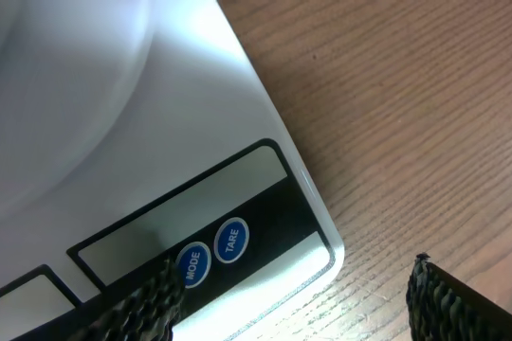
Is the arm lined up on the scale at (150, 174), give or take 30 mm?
No.
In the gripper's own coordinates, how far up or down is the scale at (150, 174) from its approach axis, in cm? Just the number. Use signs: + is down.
-3.1
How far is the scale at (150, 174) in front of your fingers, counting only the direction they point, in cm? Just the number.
1.0
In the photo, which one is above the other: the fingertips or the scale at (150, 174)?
The scale at (150, 174).
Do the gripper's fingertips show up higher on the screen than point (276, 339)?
Yes.
